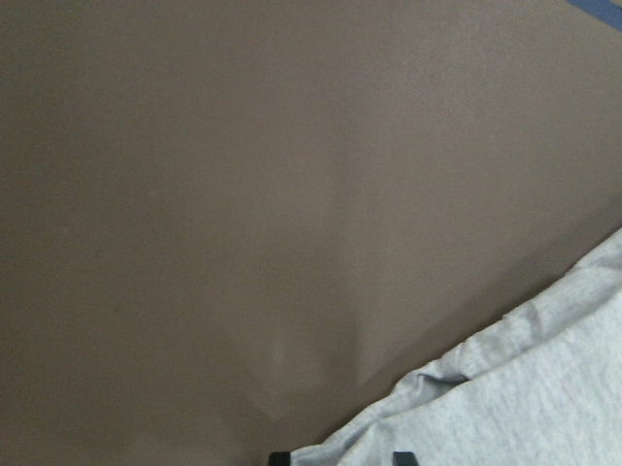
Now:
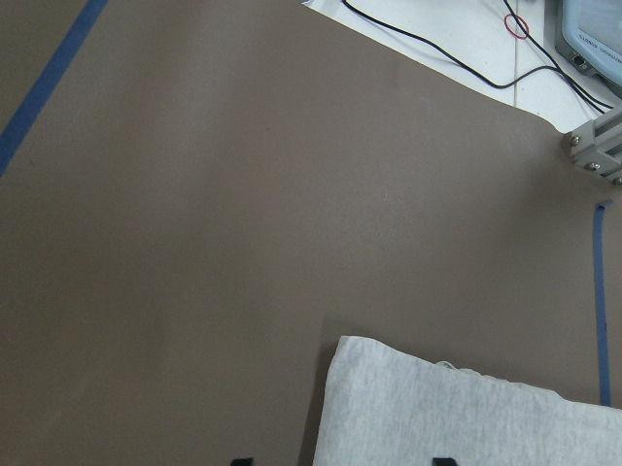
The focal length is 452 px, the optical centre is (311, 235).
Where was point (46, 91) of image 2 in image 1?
out of view
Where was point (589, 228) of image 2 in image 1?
out of view
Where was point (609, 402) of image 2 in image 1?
out of view
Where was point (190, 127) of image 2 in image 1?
out of view
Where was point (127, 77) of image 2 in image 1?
out of view
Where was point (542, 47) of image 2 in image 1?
out of view
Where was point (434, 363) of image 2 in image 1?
out of view
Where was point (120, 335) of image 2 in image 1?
out of view
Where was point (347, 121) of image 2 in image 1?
out of view
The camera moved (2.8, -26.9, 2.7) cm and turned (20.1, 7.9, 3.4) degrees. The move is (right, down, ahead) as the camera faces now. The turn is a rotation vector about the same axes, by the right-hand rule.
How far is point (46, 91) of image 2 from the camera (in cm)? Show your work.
Match in image 1: out of view, so can't triangulate
Estimated depth ~ 24.3 cm
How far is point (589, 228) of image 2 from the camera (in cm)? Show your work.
Match in image 1: out of view, so can't triangulate
Estimated depth ~ 36.3 cm
